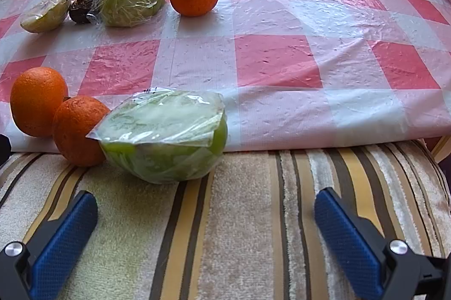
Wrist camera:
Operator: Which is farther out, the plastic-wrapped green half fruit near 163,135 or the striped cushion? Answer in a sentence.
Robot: Looking at the plastic-wrapped green half fruit near 163,135 and the striped cushion, the one further back is the plastic-wrapped green half fruit.
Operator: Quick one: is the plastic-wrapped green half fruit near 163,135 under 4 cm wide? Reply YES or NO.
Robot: NO
